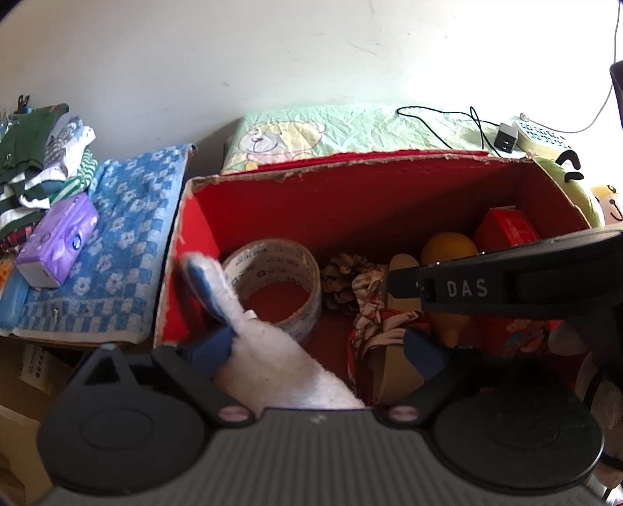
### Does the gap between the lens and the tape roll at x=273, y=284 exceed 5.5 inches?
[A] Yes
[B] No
[A]

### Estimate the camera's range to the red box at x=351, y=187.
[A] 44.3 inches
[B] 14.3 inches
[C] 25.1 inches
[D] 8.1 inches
[D]

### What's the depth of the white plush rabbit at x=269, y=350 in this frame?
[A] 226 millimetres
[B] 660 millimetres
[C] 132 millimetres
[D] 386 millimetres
[C]

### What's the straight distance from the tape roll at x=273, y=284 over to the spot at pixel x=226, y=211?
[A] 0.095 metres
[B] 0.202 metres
[A]

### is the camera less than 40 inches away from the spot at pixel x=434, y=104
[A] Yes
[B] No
[A]

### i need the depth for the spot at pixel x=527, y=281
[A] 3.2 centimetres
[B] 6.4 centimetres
[B]

